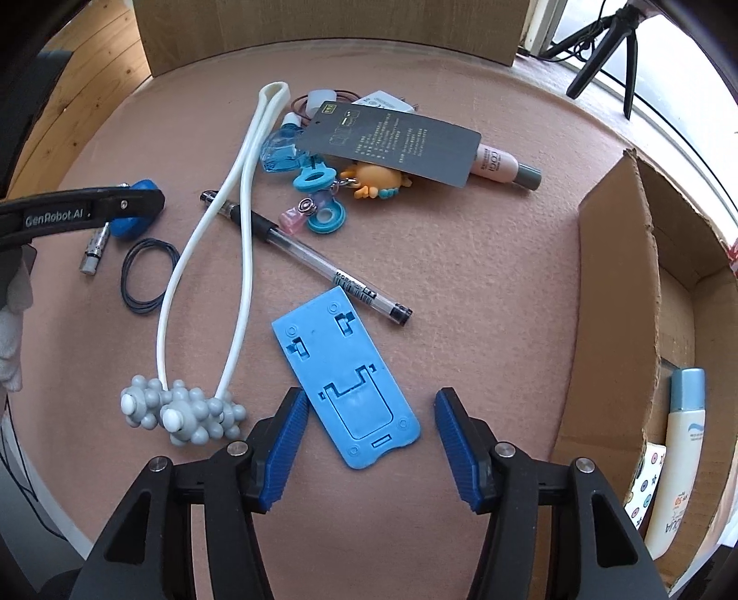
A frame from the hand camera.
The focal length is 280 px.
So how far away from us is point (565,386) in this picture?
123 millimeters
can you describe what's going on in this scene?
a gripper with two blue-padded fingers is positioned over a pinkish-brown tabletop, with a flat blue plastic piece near its fingers. around it are a pen, a white looped strap with a knobbly grey end, a dark tag and some small trinkets. an open cardboard box with a bottle inside sits on the right.
So how far away from us is the blue phone stand seen at (346,383) in this picture?
117 millimeters
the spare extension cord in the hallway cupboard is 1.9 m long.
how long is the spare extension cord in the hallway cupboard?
the spare extension cord is 1.9 m long.
60 millimeters: is point (354,181) farther than that from the camera? (Y/N)
Y
Determine the additional camera distance of point (368,192) over the cardboard box seen at (614,296).
40 millimeters
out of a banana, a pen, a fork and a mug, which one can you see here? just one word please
pen
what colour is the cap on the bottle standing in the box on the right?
light blue
